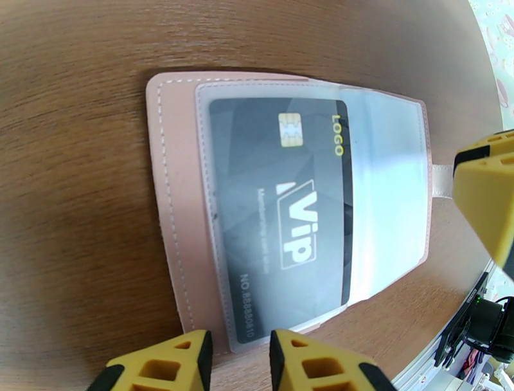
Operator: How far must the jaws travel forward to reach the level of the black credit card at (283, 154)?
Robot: Counting only the direction the gripper points, the black credit card is ahead of the jaw tips by 2.9 centimetres.
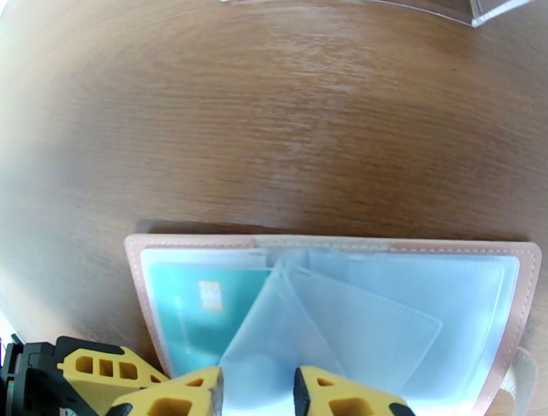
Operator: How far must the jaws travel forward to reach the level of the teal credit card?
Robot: Counting only the direction the gripper points, the teal credit card is ahead of the jaw tips by 2.2 centimetres.
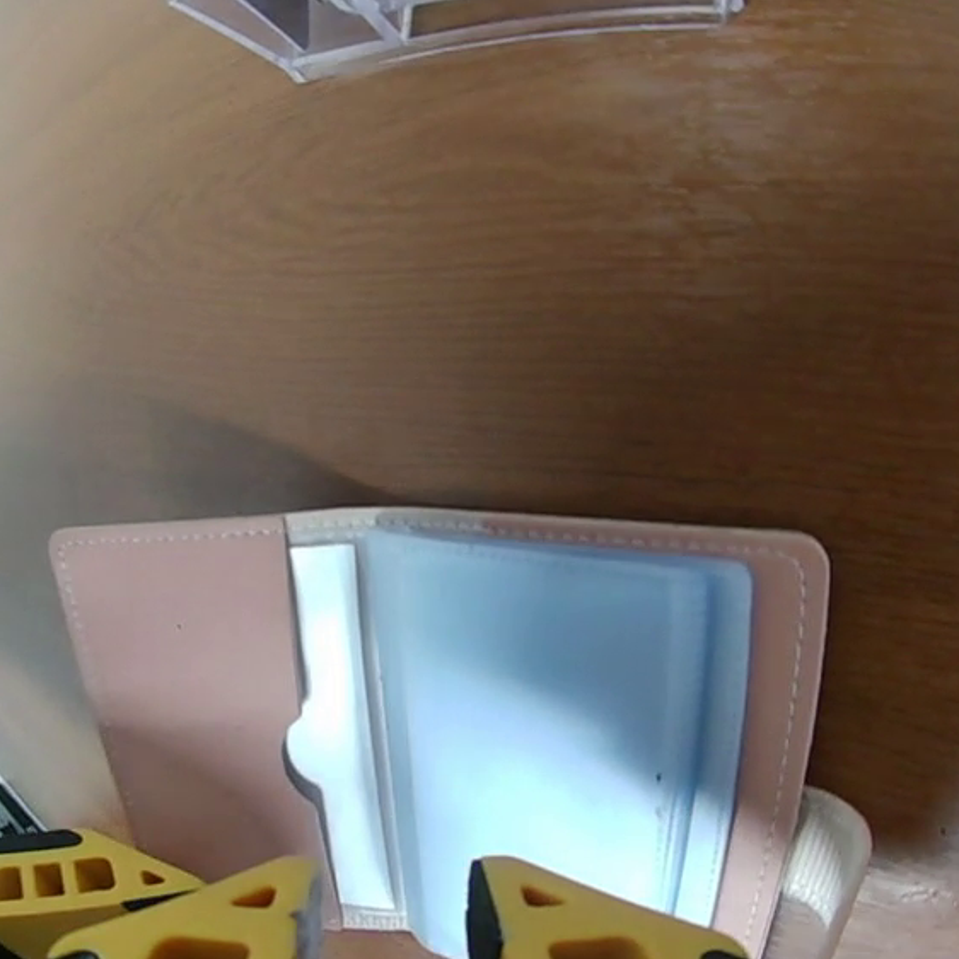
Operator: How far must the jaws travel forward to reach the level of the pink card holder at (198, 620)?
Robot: Counting only the direction the gripper points, the pink card holder is ahead of the jaw tips by 4.8 centimetres.
